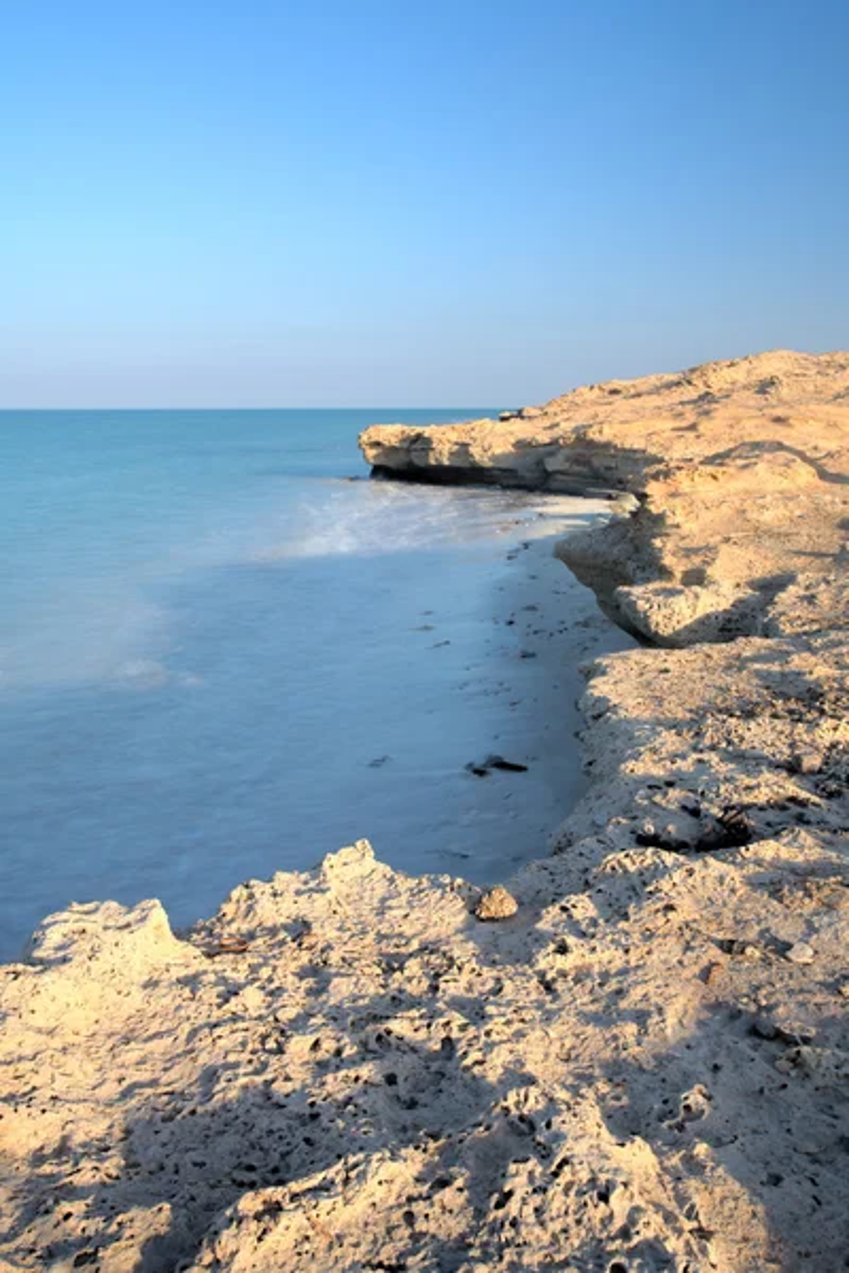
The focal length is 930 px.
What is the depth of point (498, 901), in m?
2.871
